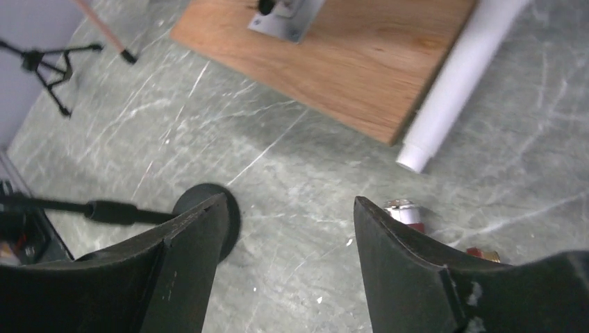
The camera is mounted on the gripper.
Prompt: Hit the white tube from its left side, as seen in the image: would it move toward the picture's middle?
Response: no

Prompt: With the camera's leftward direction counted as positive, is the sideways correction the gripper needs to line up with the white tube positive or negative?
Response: negative

